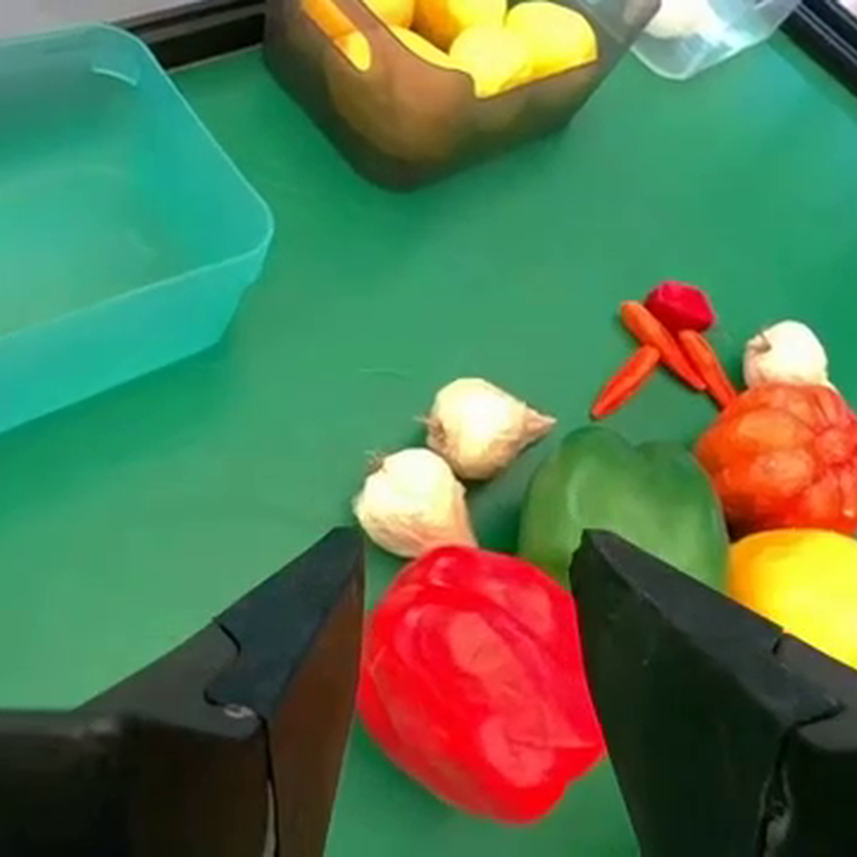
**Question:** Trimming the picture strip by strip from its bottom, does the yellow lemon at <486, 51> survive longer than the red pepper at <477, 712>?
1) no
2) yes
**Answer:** 2

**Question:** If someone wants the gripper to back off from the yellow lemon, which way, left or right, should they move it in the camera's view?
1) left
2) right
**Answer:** 1

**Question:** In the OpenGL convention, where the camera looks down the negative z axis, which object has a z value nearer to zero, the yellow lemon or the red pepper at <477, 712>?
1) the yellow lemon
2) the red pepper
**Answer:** 2

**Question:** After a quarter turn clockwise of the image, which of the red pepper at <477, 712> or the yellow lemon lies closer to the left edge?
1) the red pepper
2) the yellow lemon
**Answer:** 1

